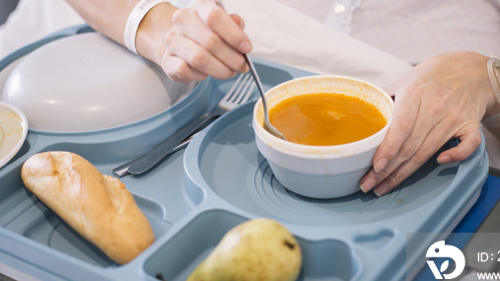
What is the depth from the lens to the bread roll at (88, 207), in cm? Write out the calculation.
Edge pixels: (34, 154), (147, 248)
Physical size across the line of sight ≈ 17.7 cm
Size in pixels = √((147 − 34)² + (248 − 154)²) = 147 px
Focal length ≈ 620 px
Depth = focal length × physical size ÷ size in pixels = 620 × 17.7 ÷ 147 = 74.7 cm
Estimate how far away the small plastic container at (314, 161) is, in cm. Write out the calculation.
Edge pixels: (252, 120), (391, 120)
Physical size across the line of sight ≈ 17.1 cm
Size in pixels = 391 − 252 = 139 px
Depth = focal length × physical size ÷ size in pixels = 620 × 17.1 ÷ 139 = 76.3 cm
